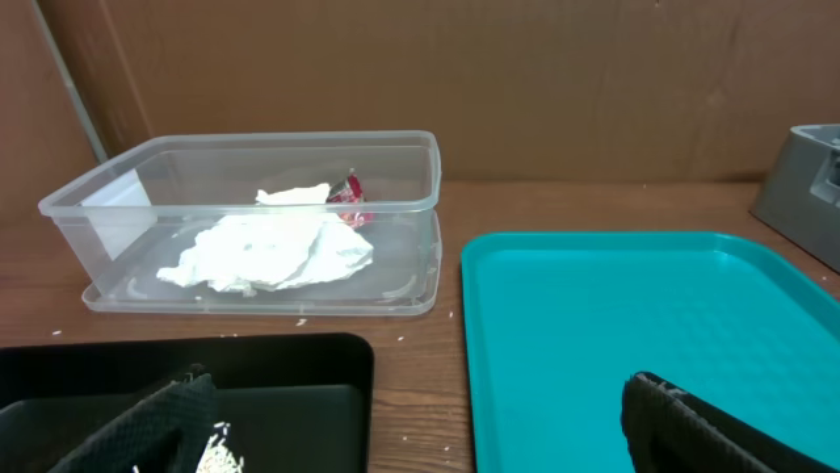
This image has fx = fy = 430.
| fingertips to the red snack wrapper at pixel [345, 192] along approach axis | 38 centimeters |
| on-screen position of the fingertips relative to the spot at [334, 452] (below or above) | above |
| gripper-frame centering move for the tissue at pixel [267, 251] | left 14 centimeters and down 11 centimeters |
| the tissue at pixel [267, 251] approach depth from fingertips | 27 centimeters |
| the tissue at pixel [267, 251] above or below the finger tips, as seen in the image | above |
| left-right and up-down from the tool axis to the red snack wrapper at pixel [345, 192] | left 9 centimeters and down 9 centimeters |
